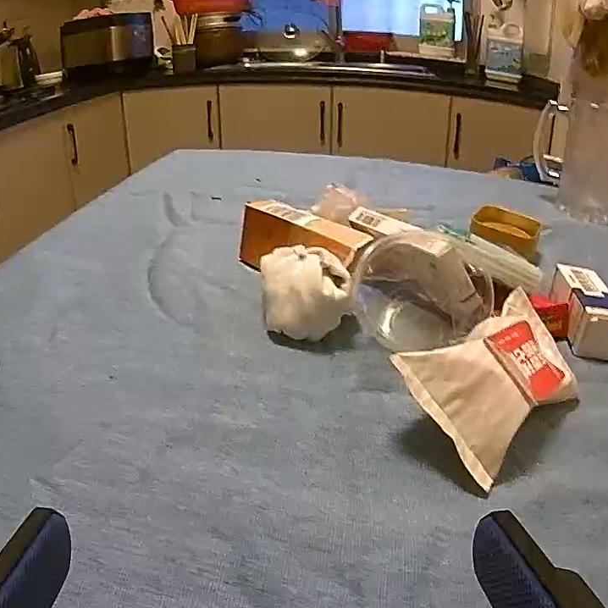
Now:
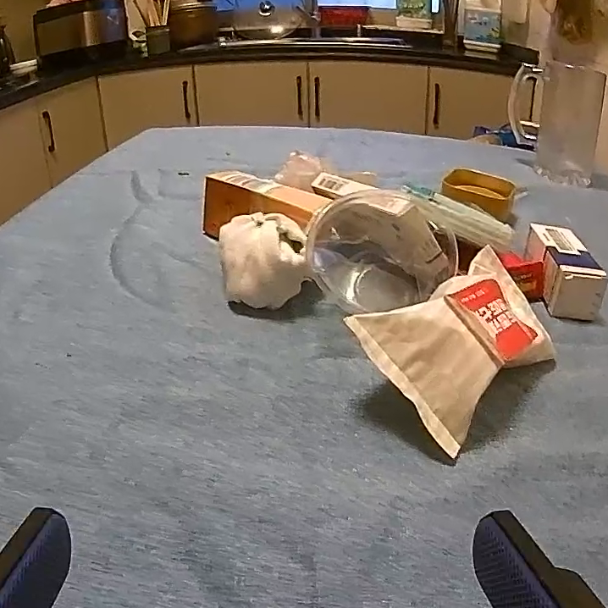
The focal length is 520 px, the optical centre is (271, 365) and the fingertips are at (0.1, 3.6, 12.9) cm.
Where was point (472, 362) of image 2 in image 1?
[508, 401]
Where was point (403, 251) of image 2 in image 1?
[439, 290]
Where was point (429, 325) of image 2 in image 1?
[469, 366]
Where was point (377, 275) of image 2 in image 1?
[413, 312]
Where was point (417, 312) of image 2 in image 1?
[459, 353]
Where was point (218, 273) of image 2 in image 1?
[257, 301]
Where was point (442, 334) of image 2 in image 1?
[481, 375]
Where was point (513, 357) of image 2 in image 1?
[545, 397]
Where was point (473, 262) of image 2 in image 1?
[506, 303]
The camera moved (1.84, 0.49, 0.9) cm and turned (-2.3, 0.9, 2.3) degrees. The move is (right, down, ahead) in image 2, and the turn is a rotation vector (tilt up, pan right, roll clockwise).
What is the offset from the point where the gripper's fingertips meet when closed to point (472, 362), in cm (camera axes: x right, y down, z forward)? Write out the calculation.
Same point in image 1: (508, 401)
Lens distortion: too large to triangulate
Depth by eye ≈ 21.1 cm
Right of the camera ≈ 8.6 cm
Down from the camera ≈ -0.2 cm
From the fingertips = (right, down, depth) − fingertips = (8.6, -0.2, 21.1) − (0.1, 3.6, 12.9) = (8.5, -3.8, 8.2) cm
Is that point where the fingertips would close? no
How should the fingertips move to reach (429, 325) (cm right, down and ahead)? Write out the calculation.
Same point in image 1: (469, 366)
Lens distortion: too large to triangulate
Depth by eye ≈ 21.8 cm
Right of the camera ≈ 6.9 cm
Down from the camera ≈ -1.8 cm
From the fingertips = (right, down, depth) − fingertips = (6.9, -1.8, 21.8) − (0.1, 3.6, 12.9) = (6.8, -5.4, 8.9) cm
Is that point where the fingertips would close? no
